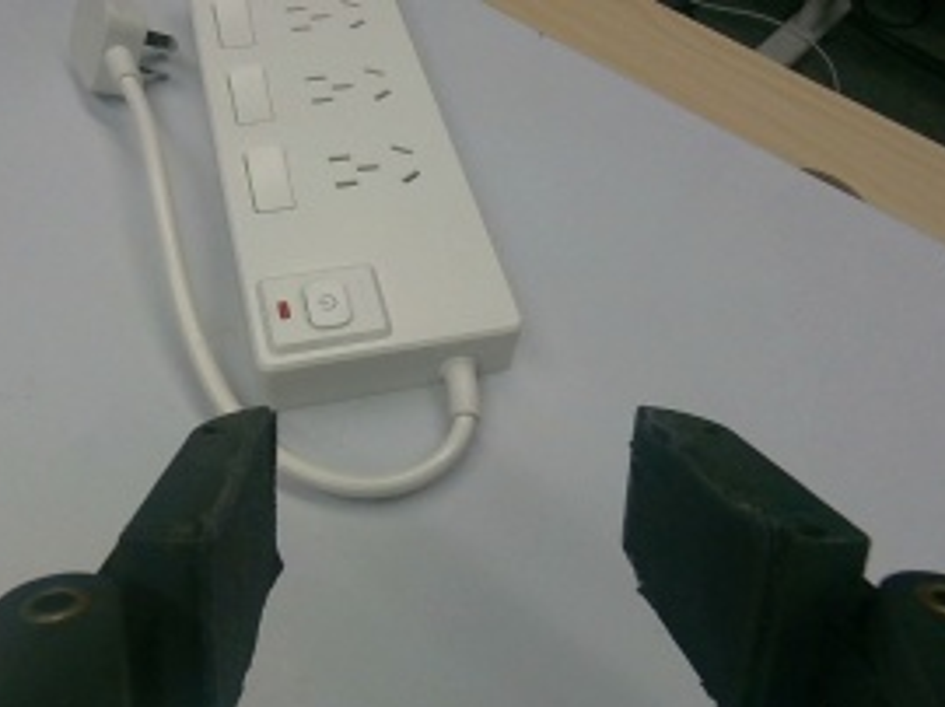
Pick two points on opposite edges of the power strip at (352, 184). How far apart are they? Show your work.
Actual span: about 8.3 cm
Edge pixels: (230, 207), (460, 165)
Apparent span = sqrt((460 - 230)^2 + (207 - 165)^2) = 234 px
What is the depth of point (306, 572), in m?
0.223
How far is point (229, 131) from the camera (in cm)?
27.6
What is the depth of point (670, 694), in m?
0.213
